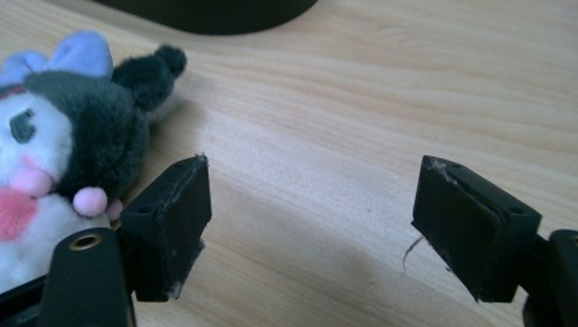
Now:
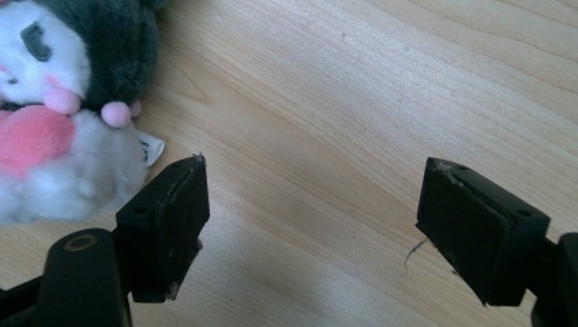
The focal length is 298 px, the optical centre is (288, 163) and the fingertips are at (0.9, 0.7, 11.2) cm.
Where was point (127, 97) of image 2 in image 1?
[106, 185]
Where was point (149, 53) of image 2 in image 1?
[137, 143]
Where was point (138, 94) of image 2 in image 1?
[119, 187]
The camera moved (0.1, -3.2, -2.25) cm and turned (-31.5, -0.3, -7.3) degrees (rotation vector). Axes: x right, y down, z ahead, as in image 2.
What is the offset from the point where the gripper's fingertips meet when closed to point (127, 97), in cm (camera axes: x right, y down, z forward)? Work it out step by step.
In image 1: (106, 185)
Lens distortion: small
Corrected for the turn = (106, 185) rotated by (31.5, 0.3, 7.3) degrees = (92, -19)
Parallax in y = -19 − 97 = -116 px
Pixels from centre = -19 − 163 = -182 px
Depth = (focal length × move down − pixels from centre × move ahead) / parallax = (298 × (-3.2) − (-182) × (-2.25)) / (-116) = (-953.6 − 409.5) / (-116) = -1363.1 / (-116) = 11.8 cm
Right of the camera = (x − centre x) × depth / focal length = (127 − 288) × 11.8 / 298 = -6.4 cm
Down from the camera = (y − centre y) × depth / focal length = (97 − 163) × 11.8 / 298 = -2.6 cm
Offset = (right, down, depth) − fingertips = (-6.4, -2.6, 11.8) − (0.9, 0.7, 11.2) = (-7.3, -3.3, 0.6) cm
If I closed now, would that point be between the fingertips? no
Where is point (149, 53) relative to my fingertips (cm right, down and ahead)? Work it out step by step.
In image 1: (137, 143)
Lens distortion: small
Corrected for the turn = (137, 143) rotated by (31.5, 0.3, 7.3) degrees = (119, -74)
Parallax in y = -74 − 53 = -127 px
Pixels from centre = -74 − 163 = -237 px
Depth = (focal length × move down − pixels from centre × move ahead) / parallax = (298 × (-3.2) − (-237) × (-2.25)) / (-127) = (-953.6 − 533.25) / (-127) = -1486.85 / (-127) = 11.7 cm
Right of the camera = (x − centre x) × depth / focal length = (149 − 288) × 11.7 / 298 = -5.5 cm
Down from the camera = (y − centre y) × depth / focal length = (53 − 163) × 11.7 / 298 = -4.3 cm
Offset = (right, down, depth) − fingertips = (-5.5, -4.3, 11.7) − (0.9, 0.7, 11.2) = (-6.4, -5.0, 0.5) cm
If I closed now, would that point be between the fingertips? no
